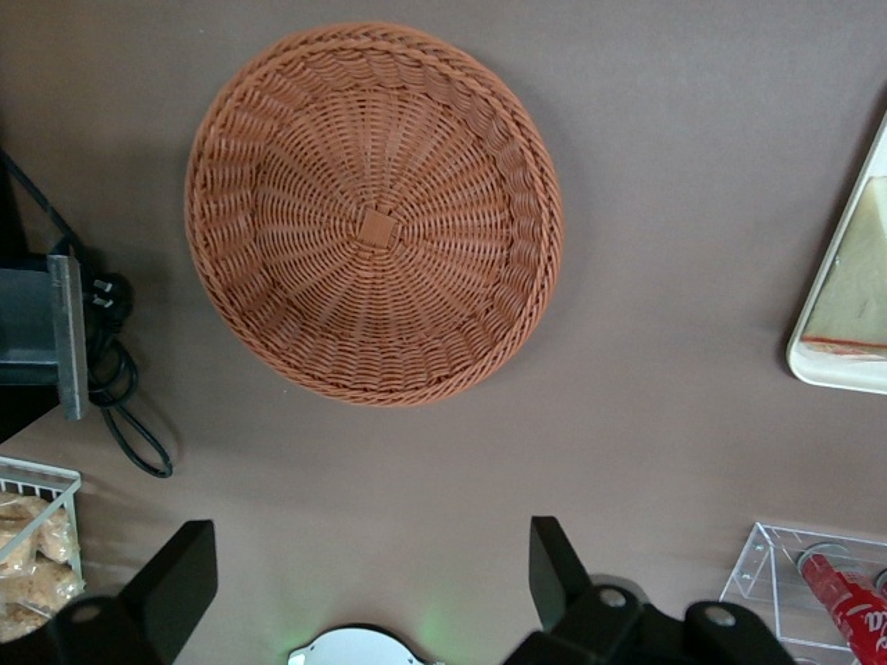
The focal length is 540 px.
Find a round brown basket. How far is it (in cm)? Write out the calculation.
Position in the image: (374, 194)
Endpoints: (186, 214), (560, 214)
Apparent size = 560 - 186 = 374 px
Actual size ≈ 28.6 cm
Depth = focal length × actual size / apparent size = 540 × 28.6 / 374 = 41.3 cm
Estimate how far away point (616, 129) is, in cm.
41.8
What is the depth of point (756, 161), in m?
0.420
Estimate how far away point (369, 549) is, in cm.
61.7
